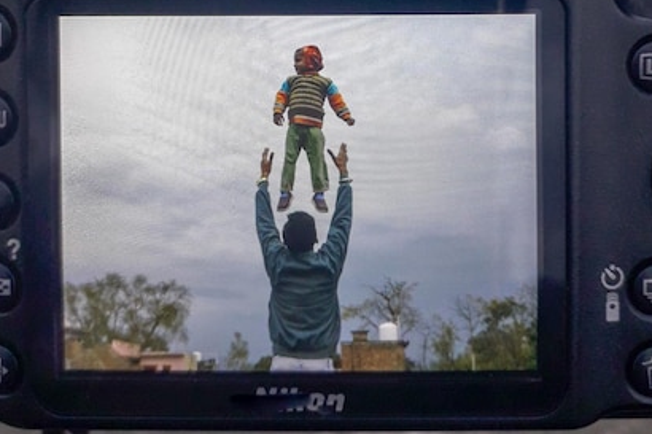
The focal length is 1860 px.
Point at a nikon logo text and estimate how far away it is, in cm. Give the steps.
Pixel: (304, 399)
Edge pixels: (256, 391), (344, 406)
Size in the image = sqrt((344 - 256)^2 + (406 - 391)^2) = 89 px
Physical size: about 1.2 cm
Depth = focal length * physical size / size in the image = 1860 * 1.2 / 89 = 25.1 cm
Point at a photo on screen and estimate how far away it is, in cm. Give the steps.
Pixel: (207, 166)
Edge pixels: (64, 189), (536, 185)
Size in the image = sqrt((536 - 64)^2 + (189 - 185)^2) = 472 px
Physical size: about 6.1 cm
Depth = focal length * physical size / size in the image = 1860 * 6.1 / 472 = 24.0 cm
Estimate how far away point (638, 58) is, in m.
0.244
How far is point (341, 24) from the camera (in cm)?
23.9
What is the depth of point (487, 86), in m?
0.239
